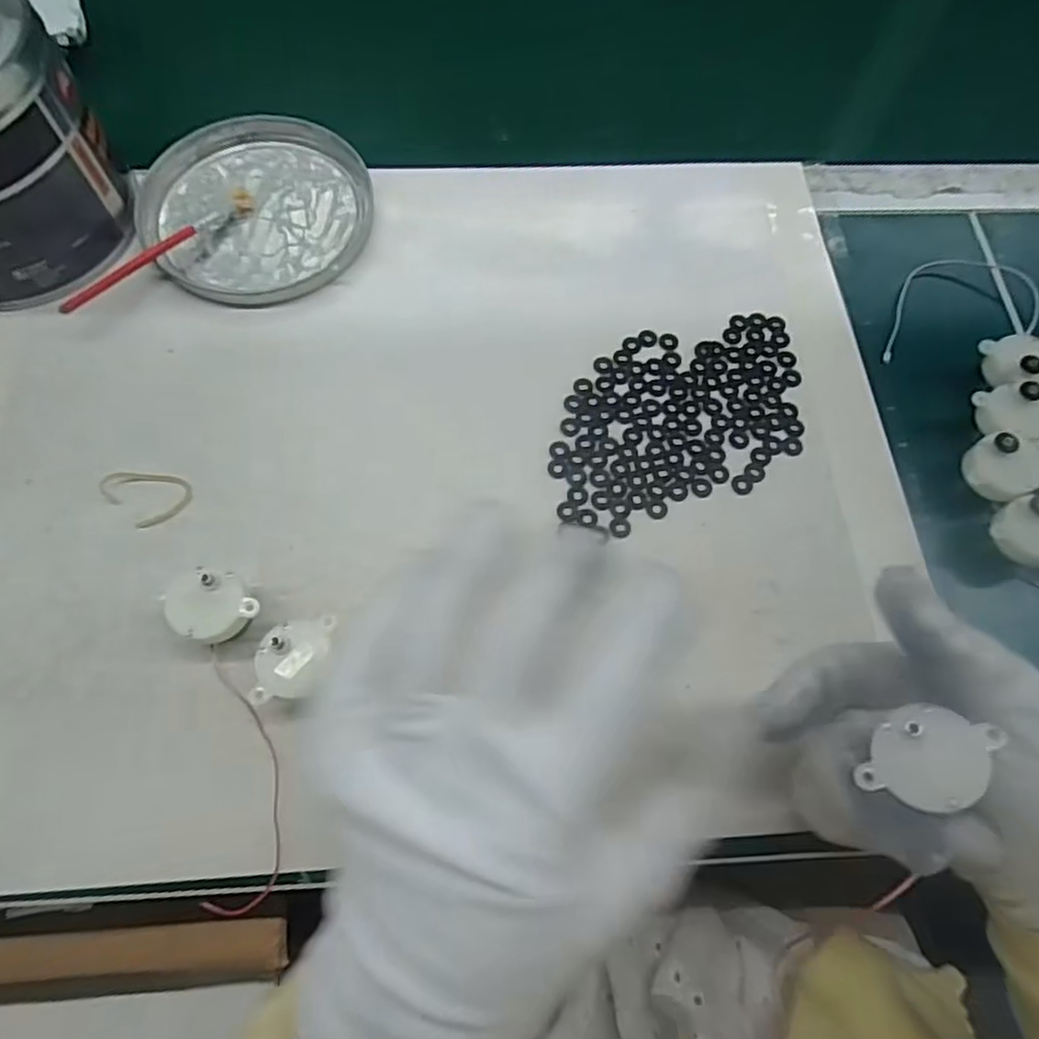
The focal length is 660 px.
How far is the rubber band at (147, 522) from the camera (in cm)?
31.9
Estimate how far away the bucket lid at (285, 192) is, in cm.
38.7
